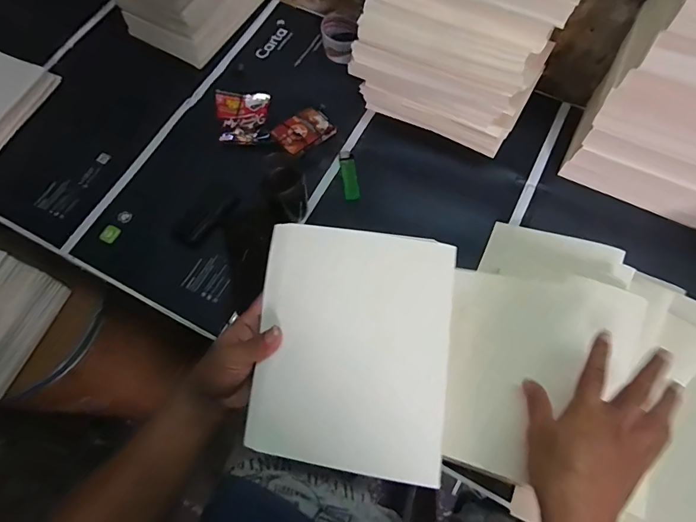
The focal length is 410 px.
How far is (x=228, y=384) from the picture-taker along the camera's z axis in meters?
0.395

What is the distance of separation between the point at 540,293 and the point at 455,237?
16.0 cm

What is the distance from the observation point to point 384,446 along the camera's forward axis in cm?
36.6

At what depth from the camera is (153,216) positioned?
0.634 meters

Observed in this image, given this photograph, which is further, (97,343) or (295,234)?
(97,343)

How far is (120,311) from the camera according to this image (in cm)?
83.4

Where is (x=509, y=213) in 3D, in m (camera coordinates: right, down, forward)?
(0.240, -0.070, 0.606)

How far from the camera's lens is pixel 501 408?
447 millimetres

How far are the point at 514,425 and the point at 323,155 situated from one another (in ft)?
1.506

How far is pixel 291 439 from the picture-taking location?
15.04 inches

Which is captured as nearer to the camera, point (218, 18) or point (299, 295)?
point (299, 295)

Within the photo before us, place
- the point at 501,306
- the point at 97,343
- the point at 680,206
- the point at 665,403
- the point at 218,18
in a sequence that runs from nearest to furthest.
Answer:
the point at 665,403 → the point at 501,306 → the point at 680,206 → the point at 218,18 → the point at 97,343

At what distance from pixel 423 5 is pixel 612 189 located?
371 millimetres

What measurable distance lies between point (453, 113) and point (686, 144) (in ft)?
0.929

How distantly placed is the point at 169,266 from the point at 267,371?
11.38 inches

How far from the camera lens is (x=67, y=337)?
31.35 inches

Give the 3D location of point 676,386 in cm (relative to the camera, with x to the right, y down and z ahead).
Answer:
(30.2, 11.5, 37.4)

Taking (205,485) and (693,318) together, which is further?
(205,485)

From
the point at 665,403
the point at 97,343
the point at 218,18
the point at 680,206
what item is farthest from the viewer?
the point at 97,343

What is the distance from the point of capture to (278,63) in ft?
2.428

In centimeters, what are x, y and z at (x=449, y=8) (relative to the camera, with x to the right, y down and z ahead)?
(12.3, -30.6, 49.7)

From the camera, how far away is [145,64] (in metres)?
0.851

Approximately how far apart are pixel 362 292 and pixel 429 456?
0.155 meters
